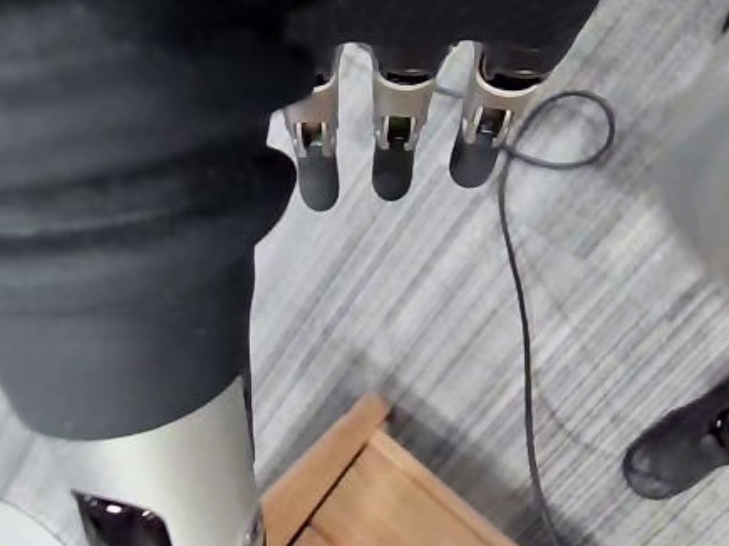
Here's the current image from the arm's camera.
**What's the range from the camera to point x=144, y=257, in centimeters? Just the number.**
5.4

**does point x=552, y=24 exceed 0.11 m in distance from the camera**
no

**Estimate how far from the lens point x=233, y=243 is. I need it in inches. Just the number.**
2.4

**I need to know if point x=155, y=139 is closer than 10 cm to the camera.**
yes

